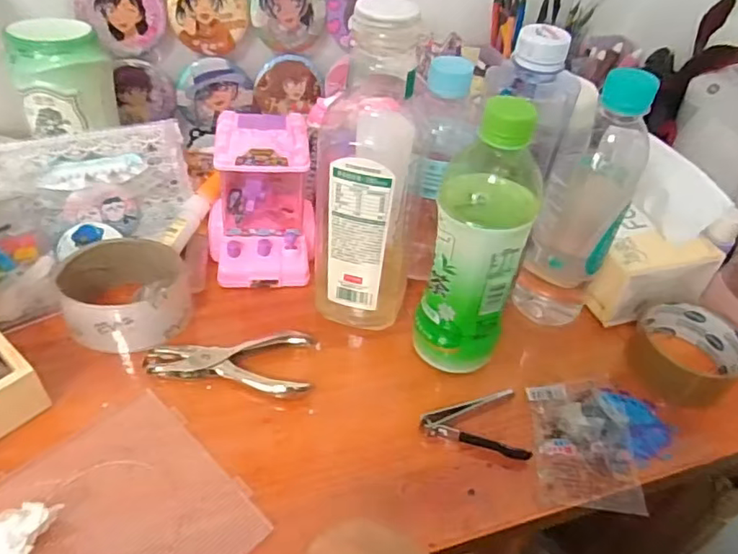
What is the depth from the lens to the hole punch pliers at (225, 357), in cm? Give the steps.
Edges: (142, 365), (313, 340)
True size across the view ≈ 13.2 cm
Apparent size = √((313 - 142)² + (365 - 340)²) = 173 px
Focal length ≈ 570 px
Depth = focal length · true size / apparent size = 570 · 13.2 / 173 = 43.5 cm
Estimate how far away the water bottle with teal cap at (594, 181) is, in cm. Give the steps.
Edges: (643, 69), (533, 320)
True size across the view ≈ 21.8 cm
Apparent size = √((643 - 533)² + (320 - 69)²) = 274 px
Depth = focal length · true size / apparent size = 570 · 21.8 / 274 = 45.4 cm
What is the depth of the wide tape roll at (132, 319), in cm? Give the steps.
Edges: (59, 296), (191, 296)
True size across the view ≈ 10.5 cm
Apparent size = 191 - 59 = 132 px
Depth = focal length · true size / apparent size = 570 · 10.5 / 132 = 45.3 cm
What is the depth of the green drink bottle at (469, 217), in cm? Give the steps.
Edges: (522, 97), (436, 368)
True size across the view ≈ 20.3 cm
Apparent size = √((522 - 436)² + (368 - 97)²) = 284 px
Depth = focal length · true size / apparent size = 570 · 20.3 / 284 = 40.7 cm
